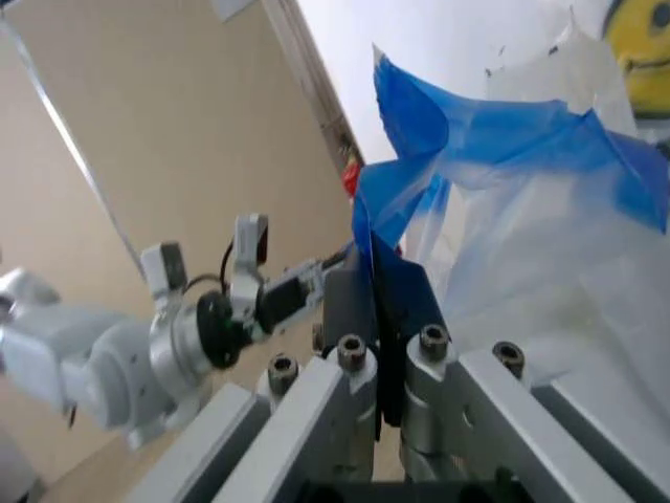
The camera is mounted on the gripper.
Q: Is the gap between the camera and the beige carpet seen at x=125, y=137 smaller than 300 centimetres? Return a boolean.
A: True
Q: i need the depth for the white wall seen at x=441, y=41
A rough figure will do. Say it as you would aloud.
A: Sixty-two centimetres
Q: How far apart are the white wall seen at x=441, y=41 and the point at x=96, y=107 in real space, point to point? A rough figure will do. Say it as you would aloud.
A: One hundred ninety-three centimetres
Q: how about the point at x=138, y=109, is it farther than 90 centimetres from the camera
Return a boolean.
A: True
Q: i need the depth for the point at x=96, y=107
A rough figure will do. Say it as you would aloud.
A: One hundred eighty-four centimetres
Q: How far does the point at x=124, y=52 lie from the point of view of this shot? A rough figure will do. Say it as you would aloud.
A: One hundred eighty-four centimetres
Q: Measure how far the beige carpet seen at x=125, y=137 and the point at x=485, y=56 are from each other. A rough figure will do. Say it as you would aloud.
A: One hundred ninety-two centimetres
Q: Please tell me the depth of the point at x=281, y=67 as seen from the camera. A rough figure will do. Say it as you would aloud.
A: Two hundred centimetres
